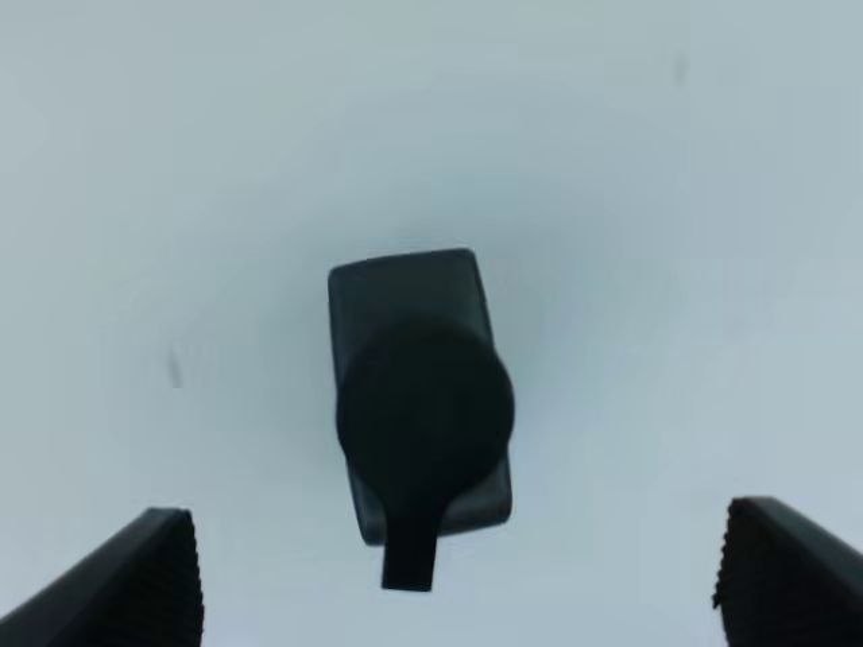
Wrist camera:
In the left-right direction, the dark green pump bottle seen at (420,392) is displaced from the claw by six millimetres left.
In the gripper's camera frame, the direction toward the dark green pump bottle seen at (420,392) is up.
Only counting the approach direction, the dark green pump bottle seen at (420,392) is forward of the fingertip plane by twenty-four millimetres.
